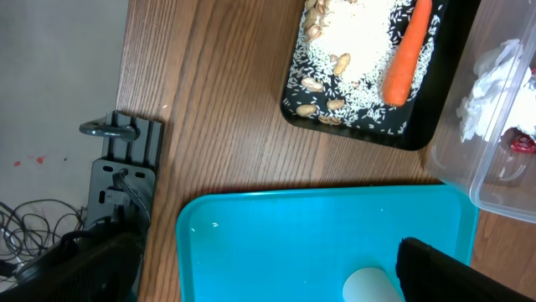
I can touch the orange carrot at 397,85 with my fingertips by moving 0.15 m right, 0.00 m up and 0.24 m forward.
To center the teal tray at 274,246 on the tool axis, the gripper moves 0.01 m right and 0.21 m down.
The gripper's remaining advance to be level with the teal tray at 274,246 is 0.21 m.
